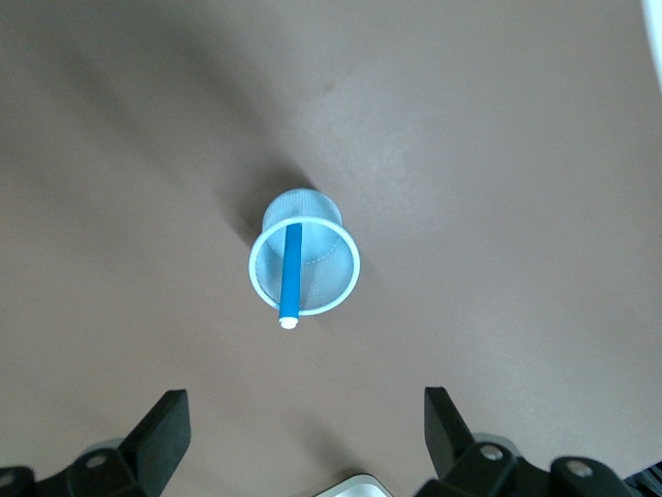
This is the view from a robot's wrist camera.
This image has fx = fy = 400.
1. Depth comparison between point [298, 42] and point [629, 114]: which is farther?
Point [629, 114]
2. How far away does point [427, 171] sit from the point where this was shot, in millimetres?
400mm
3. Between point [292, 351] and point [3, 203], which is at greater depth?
Point [292, 351]
